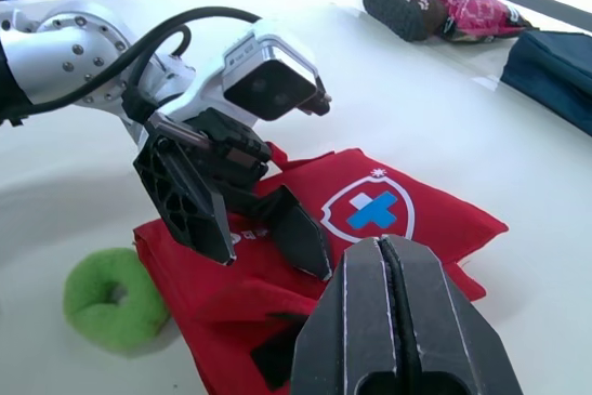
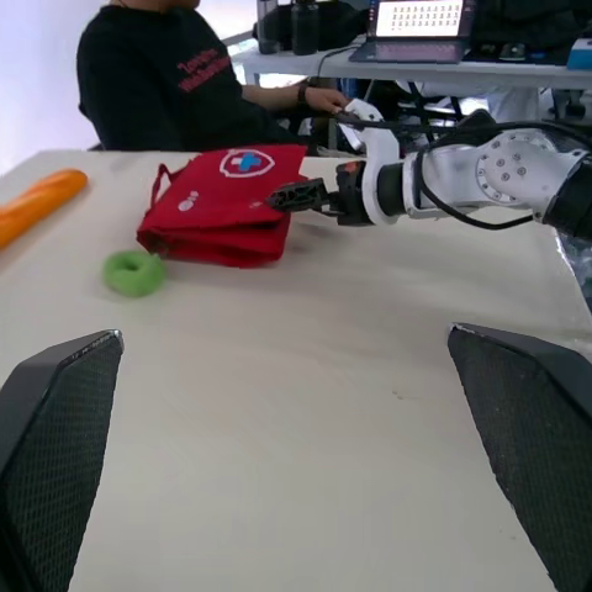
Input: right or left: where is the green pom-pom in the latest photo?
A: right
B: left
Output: B: left
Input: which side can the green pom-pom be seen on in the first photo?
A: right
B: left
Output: B: left
